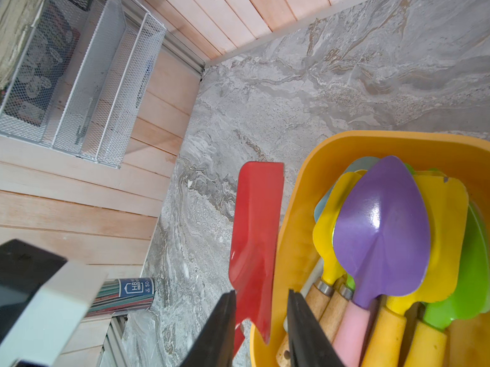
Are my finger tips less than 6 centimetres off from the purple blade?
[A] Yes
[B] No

B

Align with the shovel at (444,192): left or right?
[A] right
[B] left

A

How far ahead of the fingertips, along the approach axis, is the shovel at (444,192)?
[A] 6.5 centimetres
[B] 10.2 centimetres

A

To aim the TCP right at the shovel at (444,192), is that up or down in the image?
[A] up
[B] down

A

